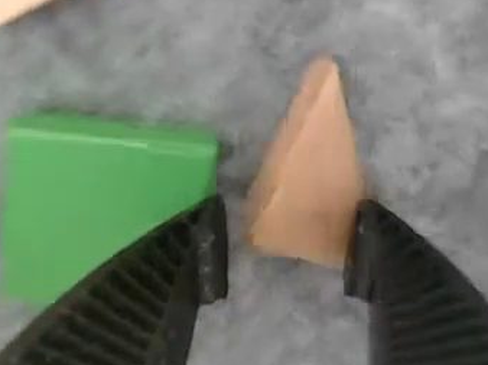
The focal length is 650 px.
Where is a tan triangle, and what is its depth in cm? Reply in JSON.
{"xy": [306, 169], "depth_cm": 12.1}
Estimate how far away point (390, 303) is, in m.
0.099
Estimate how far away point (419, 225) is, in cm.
13.4
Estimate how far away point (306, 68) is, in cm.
11.9
